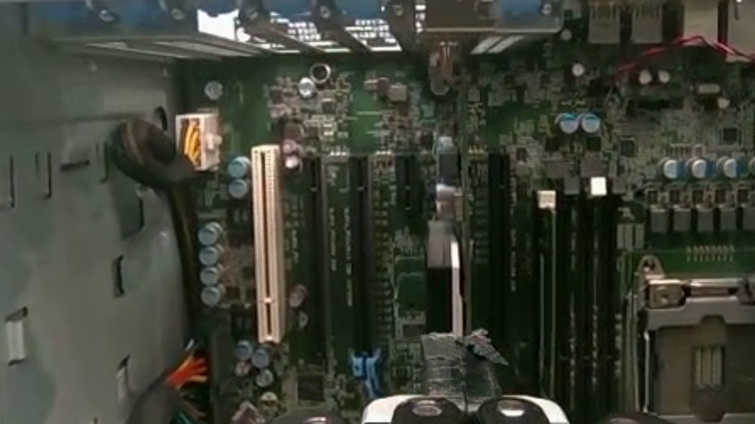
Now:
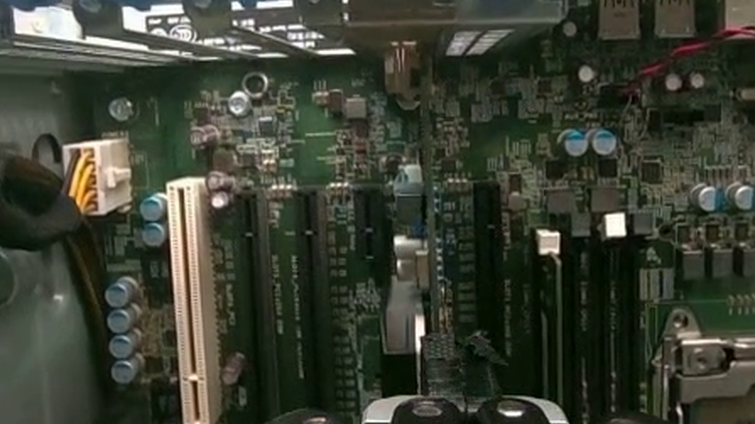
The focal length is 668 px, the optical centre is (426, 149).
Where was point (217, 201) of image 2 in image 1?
[290, 163]
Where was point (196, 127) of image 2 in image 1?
[272, 105]
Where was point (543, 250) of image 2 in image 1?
[542, 205]
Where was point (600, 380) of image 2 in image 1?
[585, 313]
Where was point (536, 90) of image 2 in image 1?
[539, 82]
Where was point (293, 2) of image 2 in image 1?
[384, 15]
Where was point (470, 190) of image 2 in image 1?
[486, 158]
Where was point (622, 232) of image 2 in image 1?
[603, 192]
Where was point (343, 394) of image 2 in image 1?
[382, 319]
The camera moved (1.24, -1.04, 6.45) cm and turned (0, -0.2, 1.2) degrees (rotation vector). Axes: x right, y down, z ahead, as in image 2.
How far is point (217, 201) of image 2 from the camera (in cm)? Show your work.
In image 1: (290, 163)
Lens distortion: small
Corrected for the turn = (290, 163) rotated by (0, 0.2, -1.2) degrees = (293, 166)
Shift in x = 293 − 217 = 76 px
Pixels from centre = 293 − 426 = -133 px
Depth = (focal length × move right − pixels from centre × move ahead) / shift = (668 × 1.24 − (-133) × 6.45) / 76 = (828.32 − (-857.85)) / 76 = 1686.17 / 76 = 22.2 cm
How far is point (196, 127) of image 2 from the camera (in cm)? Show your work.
In image 1: (272, 105)
Lens distortion: small
Corrected for the turn = (272, 105) rotated by (0, 0.2, -1.2) degrees = (274, 108)
Shift in x = 274 − 196 = 78 px
Pixels from centre = 274 − 426 = -152 px
Depth = (focal length × move right − pixels from centre × move ahead) / shift = (668 × 1.24 − (-152) × 6.45) / 78 = (828.32 − (-980.4)) / 78 = 1808.72 / 78 = 23.2 cm
